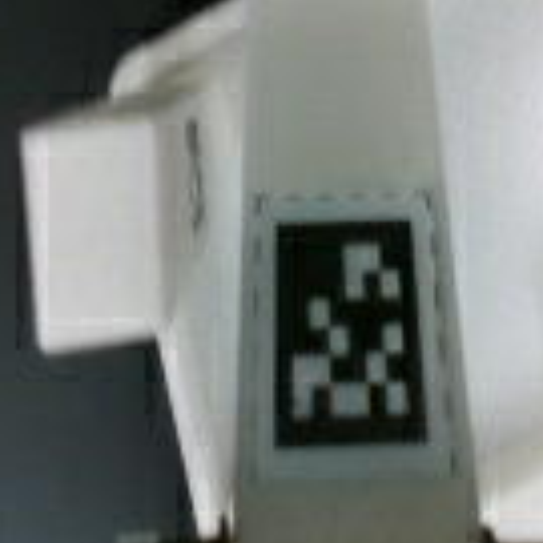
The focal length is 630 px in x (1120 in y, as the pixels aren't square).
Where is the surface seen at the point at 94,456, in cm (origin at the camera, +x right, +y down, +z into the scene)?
(-8.2, 4.8, 30.3)

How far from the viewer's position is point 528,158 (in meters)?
0.271

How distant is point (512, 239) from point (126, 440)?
18.3cm

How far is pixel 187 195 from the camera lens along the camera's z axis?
0.195 m

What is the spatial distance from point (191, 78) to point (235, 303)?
2.40 inches

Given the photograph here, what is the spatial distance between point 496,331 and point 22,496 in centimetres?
22.3

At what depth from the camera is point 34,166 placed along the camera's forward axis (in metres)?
0.160

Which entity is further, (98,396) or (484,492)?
(98,396)

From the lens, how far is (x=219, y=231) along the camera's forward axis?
0.283 metres

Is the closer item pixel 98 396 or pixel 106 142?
pixel 106 142

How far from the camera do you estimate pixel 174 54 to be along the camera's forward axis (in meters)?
0.260

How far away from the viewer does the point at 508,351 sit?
0.921ft

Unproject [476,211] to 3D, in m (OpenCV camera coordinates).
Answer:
(0.090, -0.015, 0.275)

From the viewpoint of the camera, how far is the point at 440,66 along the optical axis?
0.269 meters

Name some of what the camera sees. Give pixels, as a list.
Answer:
- held leg (347,166)

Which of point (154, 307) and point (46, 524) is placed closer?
point (154, 307)

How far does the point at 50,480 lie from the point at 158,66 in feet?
0.412

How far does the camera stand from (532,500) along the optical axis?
26.2 cm
